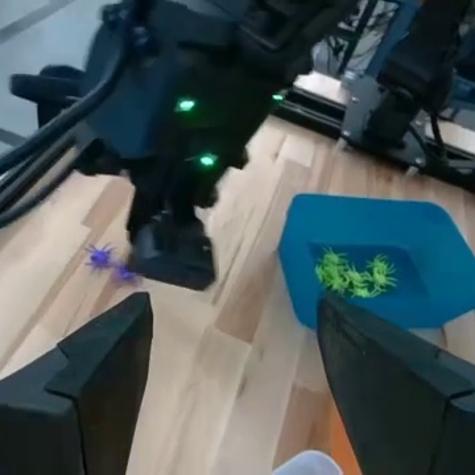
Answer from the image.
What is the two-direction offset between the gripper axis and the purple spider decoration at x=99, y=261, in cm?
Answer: It's 11.0 centimeters to the left and 10.6 centimeters down in the gripper's frame.
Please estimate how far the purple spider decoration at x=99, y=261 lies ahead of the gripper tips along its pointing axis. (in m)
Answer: Still 0.288 meters.
